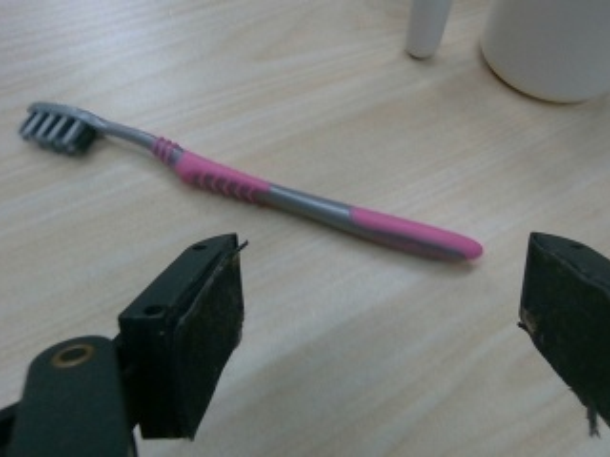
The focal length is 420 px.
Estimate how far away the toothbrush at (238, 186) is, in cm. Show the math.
True span: about 17.3 cm
Opposite edges: (30, 118), (460, 260)
Span in the image = sqrt((460 - 30)^2 + (260 - 118)^2) = 453 px
Depth = focal length * true span / span in the image = 420 * 17.3 / 453 = 16.0 cm
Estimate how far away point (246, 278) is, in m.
0.14
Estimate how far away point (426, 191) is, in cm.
16.8
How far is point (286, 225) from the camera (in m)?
0.15
